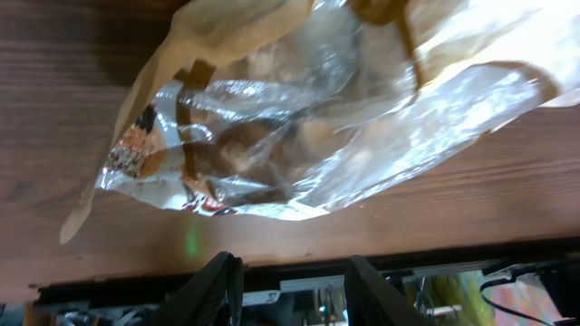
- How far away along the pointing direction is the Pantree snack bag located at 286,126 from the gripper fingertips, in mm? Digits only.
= 30
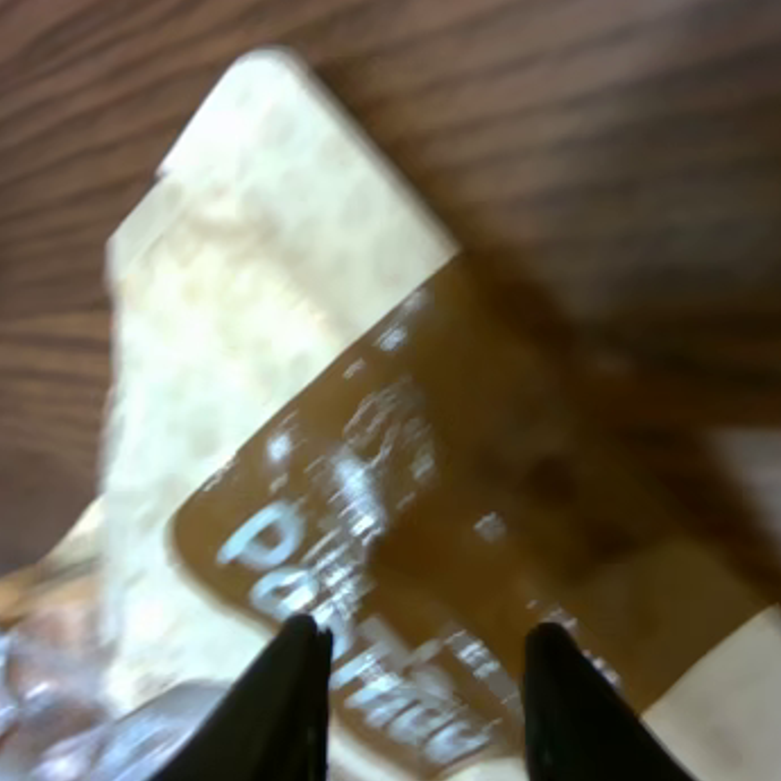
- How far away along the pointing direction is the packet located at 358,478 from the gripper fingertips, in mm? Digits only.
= 21
